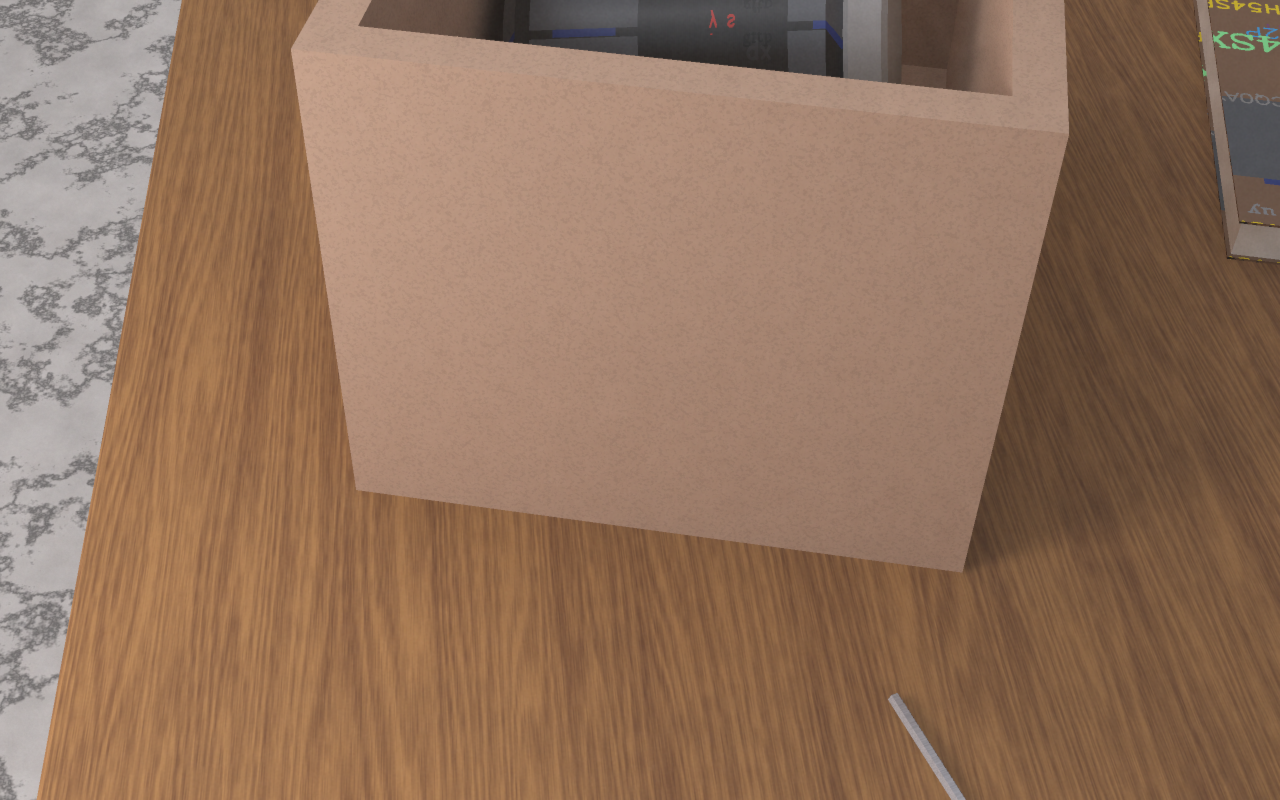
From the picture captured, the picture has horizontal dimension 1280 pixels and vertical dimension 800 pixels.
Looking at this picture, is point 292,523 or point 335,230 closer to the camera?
point 335,230

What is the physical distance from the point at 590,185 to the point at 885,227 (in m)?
0.080

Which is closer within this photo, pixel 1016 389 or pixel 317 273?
pixel 1016 389

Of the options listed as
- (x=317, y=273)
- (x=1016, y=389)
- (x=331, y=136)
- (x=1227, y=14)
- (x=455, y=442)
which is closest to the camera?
(x=331, y=136)

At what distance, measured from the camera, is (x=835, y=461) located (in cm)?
50.5

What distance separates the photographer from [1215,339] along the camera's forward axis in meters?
0.613

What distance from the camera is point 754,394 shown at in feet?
1.611

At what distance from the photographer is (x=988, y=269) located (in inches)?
17.52

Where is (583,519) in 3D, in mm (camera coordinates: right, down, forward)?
(-18, 39, 543)

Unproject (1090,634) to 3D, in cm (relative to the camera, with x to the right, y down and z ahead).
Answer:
(14.0, 7.3, 51.4)

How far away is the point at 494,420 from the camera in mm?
517

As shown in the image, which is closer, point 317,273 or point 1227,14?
point 317,273

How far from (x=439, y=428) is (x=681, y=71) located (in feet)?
0.502

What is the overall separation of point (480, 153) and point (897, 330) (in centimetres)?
12.6

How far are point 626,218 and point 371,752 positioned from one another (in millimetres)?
170

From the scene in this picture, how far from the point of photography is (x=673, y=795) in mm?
470

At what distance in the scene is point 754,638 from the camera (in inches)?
20.09

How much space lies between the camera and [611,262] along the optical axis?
46.5 centimetres

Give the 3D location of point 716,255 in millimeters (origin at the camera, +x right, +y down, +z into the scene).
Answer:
(21, -40, 457)

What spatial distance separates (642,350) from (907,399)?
0.257 feet

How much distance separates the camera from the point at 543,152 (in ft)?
1.450

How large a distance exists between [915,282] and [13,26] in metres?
1.669

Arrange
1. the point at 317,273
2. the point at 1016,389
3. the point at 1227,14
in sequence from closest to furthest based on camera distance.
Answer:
the point at 1016,389 < the point at 317,273 < the point at 1227,14
